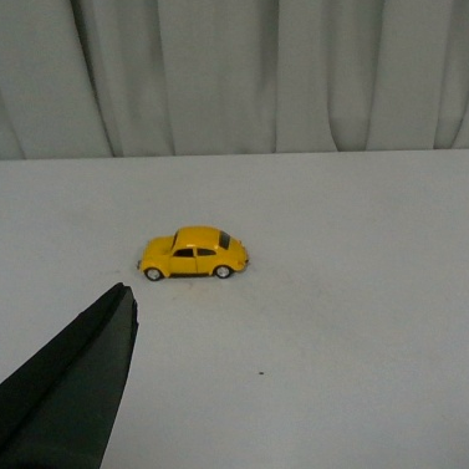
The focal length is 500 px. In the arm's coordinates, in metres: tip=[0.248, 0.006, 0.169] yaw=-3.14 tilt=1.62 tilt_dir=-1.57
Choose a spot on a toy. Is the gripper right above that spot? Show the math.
Toy: pixel (193, 253)
Spot straight below the gripper: below the picture
Gap right in the picture: about -0.087 m
Gap up in the picture: about 0.290 m
Picture right, in the arm's axes = (cos(yaw), sin(yaw)) = (cos(-3.14), sin(-3.14)) = (-1.000, -0.002)
Picture up, in the arm's axes = (-sin(yaw), cos(yaw)) = (0.002, -1.000)
Move = gap right * picture right + gap up * picture up = -0.087 * (-1.000, -0.002) + 0.290 * (0.002, -1.000) = (0.088, -0.290) m
Goal = tip + move = (0.248, 0.006) + (0.088, -0.290) = (0.336, -0.284) m
Length of the move = sqrt(0.088^2 + (-0.290)^2) = 0.303 m
Lined up (within 0.02 m)? 0.303 >= 0.02, so no
